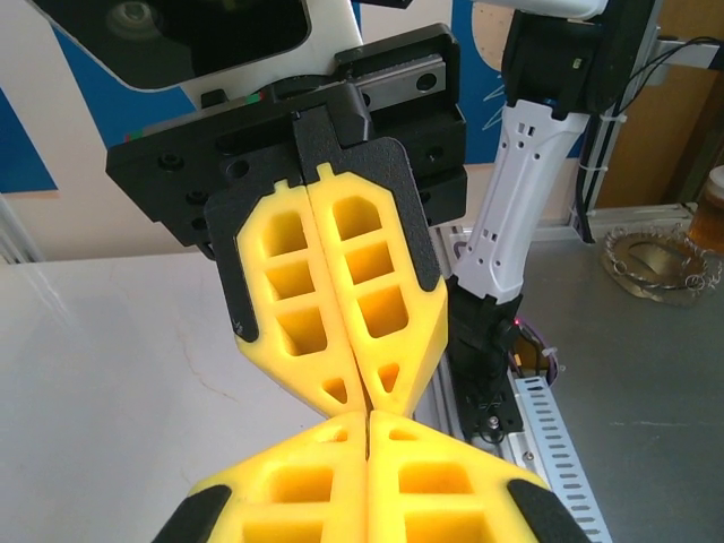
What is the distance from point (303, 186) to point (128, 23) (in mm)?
48

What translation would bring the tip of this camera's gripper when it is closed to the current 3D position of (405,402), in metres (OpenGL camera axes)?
(0.008, 0.006, -0.005)

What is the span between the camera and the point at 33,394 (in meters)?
0.588

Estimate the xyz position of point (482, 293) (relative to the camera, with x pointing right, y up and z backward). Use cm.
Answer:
(12.4, -2.4, -46.2)

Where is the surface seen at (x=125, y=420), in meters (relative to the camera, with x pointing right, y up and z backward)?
(-0.296, -0.186, -0.550)

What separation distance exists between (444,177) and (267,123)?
6.4 centimetres

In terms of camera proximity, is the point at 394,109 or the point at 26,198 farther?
the point at 26,198

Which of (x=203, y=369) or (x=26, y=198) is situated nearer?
(x=203, y=369)

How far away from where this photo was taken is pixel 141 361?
2.038ft

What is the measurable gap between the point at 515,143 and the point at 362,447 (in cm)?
37.1

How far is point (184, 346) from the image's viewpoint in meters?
0.637

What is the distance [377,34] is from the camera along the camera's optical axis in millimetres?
571

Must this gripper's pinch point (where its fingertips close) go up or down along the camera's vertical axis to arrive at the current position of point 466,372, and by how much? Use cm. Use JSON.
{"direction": "down", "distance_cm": 8.9}

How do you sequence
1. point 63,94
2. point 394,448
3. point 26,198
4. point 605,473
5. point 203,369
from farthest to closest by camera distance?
point 26,198
point 63,94
point 203,369
point 605,473
point 394,448

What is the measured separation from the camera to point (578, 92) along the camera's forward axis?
34.5 centimetres

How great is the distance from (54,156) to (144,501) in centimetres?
56.6

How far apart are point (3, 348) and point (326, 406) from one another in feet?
2.511

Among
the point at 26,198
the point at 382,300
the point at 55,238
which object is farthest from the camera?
the point at 55,238

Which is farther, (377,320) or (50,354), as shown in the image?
(50,354)

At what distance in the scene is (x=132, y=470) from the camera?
0.501m

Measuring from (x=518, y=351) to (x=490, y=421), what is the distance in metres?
0.121

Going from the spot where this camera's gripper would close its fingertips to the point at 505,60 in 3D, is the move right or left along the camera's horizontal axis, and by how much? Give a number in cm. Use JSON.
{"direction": "right", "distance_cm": 11.4}

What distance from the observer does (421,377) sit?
0.102m

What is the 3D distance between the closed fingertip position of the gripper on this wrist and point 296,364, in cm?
2.3

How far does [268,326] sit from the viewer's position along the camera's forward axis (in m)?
0.103

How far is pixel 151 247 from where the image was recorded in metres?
0.834

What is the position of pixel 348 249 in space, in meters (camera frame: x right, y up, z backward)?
(-0.003, 0.005, -0.104)
